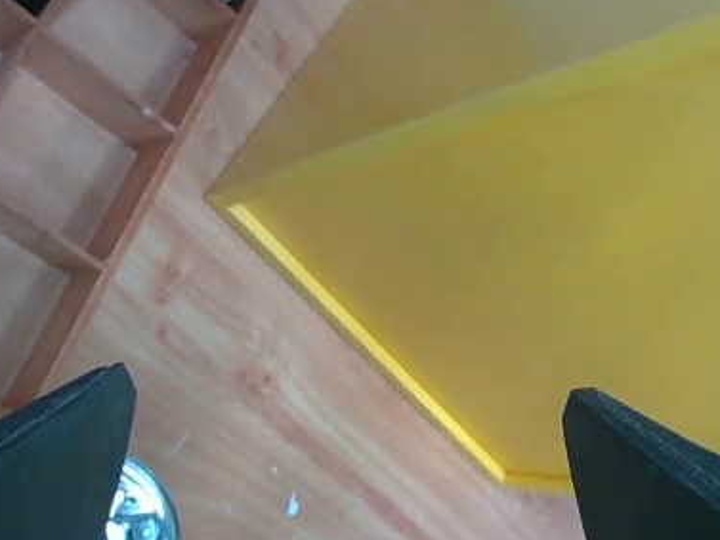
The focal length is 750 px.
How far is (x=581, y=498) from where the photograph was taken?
0.136 metres

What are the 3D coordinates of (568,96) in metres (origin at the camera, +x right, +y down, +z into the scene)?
(0.078, -0.065, 0.283)

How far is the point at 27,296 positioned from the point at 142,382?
80 mm

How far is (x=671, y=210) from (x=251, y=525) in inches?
12.06

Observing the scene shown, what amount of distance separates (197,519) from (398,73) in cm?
27.7

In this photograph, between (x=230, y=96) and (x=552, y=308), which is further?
(x=230, y=96)

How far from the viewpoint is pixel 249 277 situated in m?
0.477

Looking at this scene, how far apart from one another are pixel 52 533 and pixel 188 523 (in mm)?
340

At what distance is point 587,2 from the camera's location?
0.976 feet

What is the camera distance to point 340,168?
0.377 meters

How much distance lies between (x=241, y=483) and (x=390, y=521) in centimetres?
13.3

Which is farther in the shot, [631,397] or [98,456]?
[631,397]

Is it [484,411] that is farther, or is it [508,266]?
[484,411]

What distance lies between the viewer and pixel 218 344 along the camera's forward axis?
1.495 feet

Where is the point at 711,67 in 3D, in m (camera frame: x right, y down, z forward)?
(0.115, -0.066, 0.248)

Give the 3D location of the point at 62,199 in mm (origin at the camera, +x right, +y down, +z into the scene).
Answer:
(-160, -38, 399)

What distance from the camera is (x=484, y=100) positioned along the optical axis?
302mm

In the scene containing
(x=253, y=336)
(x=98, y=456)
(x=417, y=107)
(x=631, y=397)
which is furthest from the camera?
(x=253, y=336)

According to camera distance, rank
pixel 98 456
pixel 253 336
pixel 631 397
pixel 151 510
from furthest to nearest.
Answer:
pixel 253 336 > pixel 631 397 > pixel 151 510 > pixel 98 456

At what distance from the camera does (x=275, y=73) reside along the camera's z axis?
0.511m

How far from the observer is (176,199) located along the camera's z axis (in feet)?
1.474

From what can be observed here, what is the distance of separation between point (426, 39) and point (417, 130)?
90mm

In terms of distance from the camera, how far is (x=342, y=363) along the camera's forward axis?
0.519m
